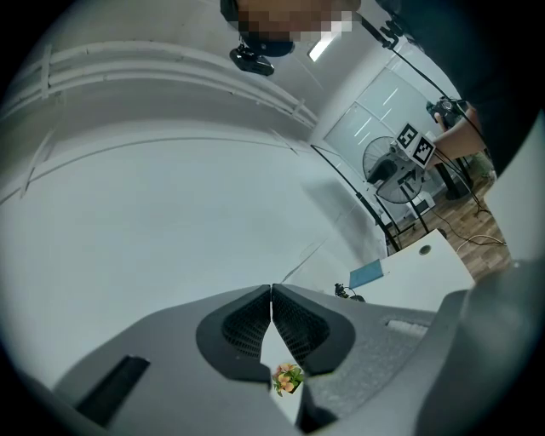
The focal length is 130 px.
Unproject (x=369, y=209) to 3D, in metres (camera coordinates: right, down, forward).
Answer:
(0.800, -0.067, 0.919)

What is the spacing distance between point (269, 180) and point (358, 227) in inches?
47.08

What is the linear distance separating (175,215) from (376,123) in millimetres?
3366

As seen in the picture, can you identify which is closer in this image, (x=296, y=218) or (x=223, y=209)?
(x=223, y=209)

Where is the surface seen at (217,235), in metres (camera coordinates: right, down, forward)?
(-0.235, 0.075, 0.524)

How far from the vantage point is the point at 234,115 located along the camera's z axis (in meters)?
1.653

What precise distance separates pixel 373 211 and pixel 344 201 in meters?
0.823

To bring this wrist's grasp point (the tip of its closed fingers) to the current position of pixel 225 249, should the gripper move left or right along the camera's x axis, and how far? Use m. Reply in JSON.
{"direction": "left", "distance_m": 0.201}

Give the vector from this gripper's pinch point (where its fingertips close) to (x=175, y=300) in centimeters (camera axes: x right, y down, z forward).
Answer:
(-30.7, 20.2, 19.3)

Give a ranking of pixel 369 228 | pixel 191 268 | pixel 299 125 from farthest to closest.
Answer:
pixel 299 125, pixel 369 228, pixel 191 268

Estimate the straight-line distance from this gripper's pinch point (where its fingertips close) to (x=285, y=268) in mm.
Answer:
509

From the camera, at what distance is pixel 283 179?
3.731 ft

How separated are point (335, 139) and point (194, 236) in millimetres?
3138

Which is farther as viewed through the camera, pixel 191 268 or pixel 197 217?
pixel 197 217

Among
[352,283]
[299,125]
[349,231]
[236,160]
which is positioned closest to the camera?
[352,283]

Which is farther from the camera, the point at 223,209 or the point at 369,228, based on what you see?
the point at 369,228

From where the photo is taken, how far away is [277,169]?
1205 mm

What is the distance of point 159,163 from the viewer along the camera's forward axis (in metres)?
0.589

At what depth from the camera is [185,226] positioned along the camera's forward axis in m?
0.472

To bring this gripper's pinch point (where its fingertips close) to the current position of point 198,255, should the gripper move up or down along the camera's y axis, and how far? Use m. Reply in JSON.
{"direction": "down", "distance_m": 0.085}

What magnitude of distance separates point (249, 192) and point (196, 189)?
0.319 meters

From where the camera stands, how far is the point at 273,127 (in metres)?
2.232

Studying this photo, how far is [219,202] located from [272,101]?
183.2cm

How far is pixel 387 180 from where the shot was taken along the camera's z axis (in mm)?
279

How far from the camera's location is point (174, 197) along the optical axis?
525 mm

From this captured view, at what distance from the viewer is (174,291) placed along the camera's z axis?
0.316 m

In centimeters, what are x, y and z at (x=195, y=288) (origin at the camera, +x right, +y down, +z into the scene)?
(-25.5, 23.3, 35.8)
